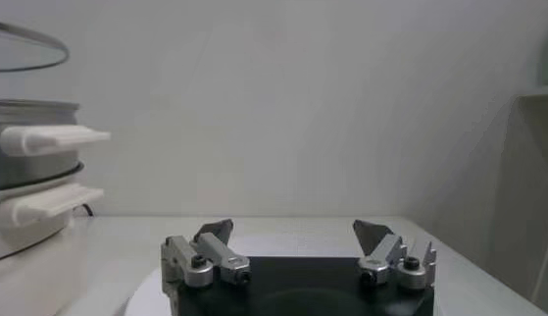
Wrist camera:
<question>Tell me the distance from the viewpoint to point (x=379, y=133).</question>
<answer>Depth: 68.5 centimeters.</answer>
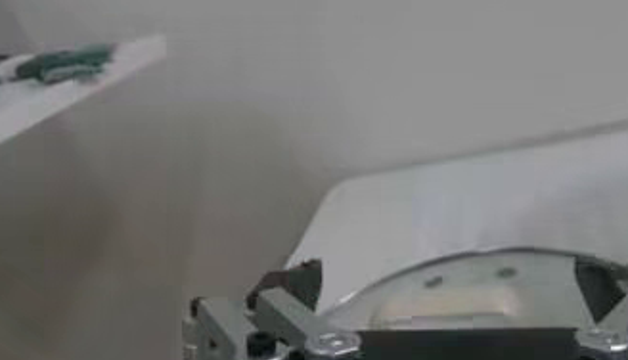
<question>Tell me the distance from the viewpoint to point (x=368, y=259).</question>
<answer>Depth: 54.4 centimeters.</answer>
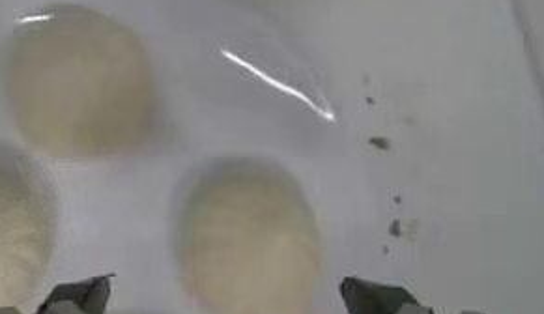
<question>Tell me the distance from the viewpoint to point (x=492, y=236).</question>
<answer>Depth: 45.1 centimeters.</answer>
